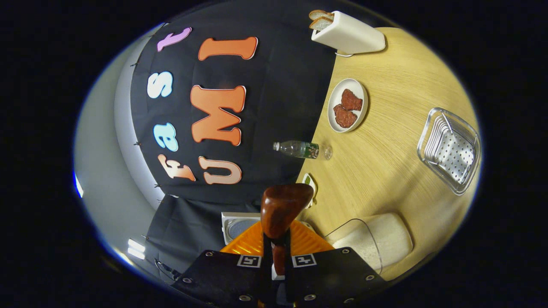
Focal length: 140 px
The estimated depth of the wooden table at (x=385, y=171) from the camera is 233 mm.
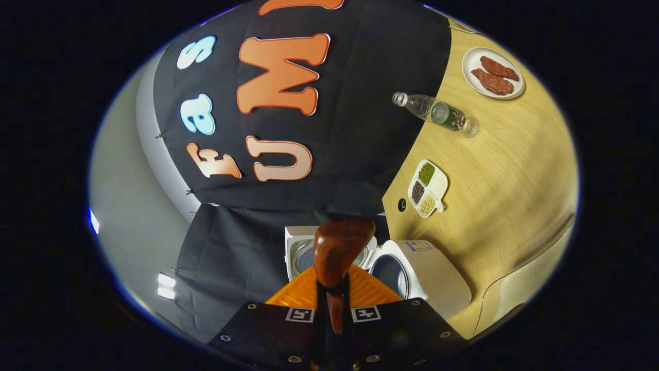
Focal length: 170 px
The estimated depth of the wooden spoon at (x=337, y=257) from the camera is 83 mm.
